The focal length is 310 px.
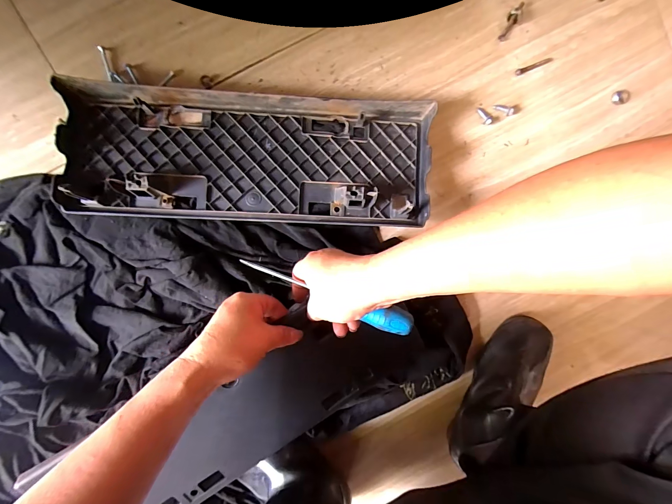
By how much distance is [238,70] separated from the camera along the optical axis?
0.412m

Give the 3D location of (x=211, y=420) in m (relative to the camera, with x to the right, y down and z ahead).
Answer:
(-0.145, 0.196, 0.355)

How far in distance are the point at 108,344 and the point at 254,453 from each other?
25.0cm

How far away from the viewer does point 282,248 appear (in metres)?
0.417

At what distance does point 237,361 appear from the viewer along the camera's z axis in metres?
0.280

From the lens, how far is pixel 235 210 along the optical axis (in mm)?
401

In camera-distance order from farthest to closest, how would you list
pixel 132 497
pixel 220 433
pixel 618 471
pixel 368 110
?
pixel 368 110
pixel 220 433
pixel 132 497
pixel 618 471

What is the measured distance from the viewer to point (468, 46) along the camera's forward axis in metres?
0.434

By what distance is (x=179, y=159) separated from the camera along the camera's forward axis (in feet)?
1.310

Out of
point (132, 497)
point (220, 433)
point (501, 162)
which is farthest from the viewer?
point (501, 162)

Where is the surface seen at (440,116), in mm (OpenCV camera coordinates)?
(150, -195, 438)

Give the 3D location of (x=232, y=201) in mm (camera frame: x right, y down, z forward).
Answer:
(-135, -66, 399)

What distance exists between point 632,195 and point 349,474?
522 mm

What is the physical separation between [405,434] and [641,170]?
0.478 m

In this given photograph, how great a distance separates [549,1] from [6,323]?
85.7 centimetres

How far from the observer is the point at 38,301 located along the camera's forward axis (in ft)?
1.322

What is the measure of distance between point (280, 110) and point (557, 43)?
1.348ft

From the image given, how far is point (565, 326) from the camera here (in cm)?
48.8

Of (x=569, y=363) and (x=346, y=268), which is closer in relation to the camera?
(x=346, y=268)

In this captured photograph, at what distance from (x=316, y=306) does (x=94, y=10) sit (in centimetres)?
50.2

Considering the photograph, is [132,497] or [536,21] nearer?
[132,497]

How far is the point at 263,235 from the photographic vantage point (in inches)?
16.27
